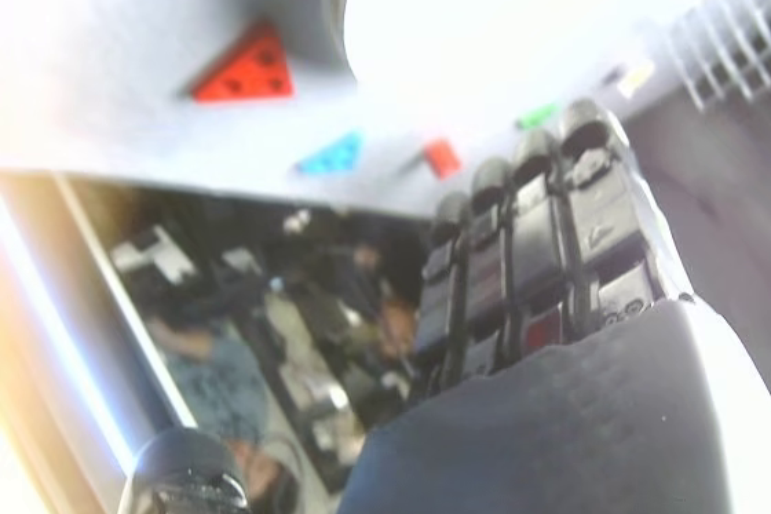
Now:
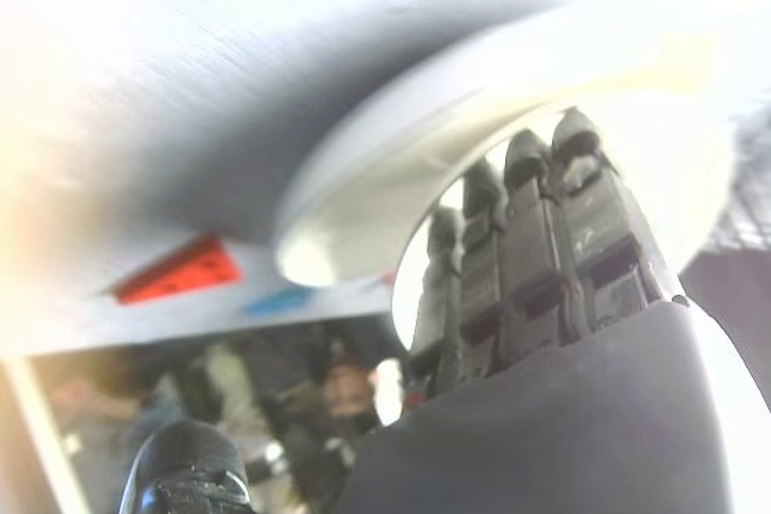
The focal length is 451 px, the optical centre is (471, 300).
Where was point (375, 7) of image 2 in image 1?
out of view
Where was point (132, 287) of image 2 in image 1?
[204, 80]
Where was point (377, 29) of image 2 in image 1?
out of view
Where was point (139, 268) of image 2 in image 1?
[209, 60]
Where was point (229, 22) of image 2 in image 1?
out of view
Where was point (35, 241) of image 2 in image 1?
out of view
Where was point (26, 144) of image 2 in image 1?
out of view
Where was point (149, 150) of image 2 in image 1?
out of view
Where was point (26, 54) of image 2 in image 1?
out of view
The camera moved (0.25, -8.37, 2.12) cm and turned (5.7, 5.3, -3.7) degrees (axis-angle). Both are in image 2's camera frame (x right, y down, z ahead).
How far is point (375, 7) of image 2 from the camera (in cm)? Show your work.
Match in image 1: out of view, so can't triangulate
Depth ≈ 10.5 cm
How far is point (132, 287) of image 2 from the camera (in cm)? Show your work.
Match in image 1: (204, 80)
Lens distortion: small
With the camera's turn undone = (204, 80) rotated by (-5.7, -5.3, 3.7) degrees = (172, 104)
Parallax in y = 104 − 287 = -183 px
Pixels from centre = 104 − 300 = -196 px
Depth = (focal length × move down − pixels from centre × move ahead) / parallax = (451 × (-8.37) − (-196) × 2.12) / (-183) = (-3774.87 − (-415.52)) / (-183) = -3359.35 / (-183) = 18.4 cm
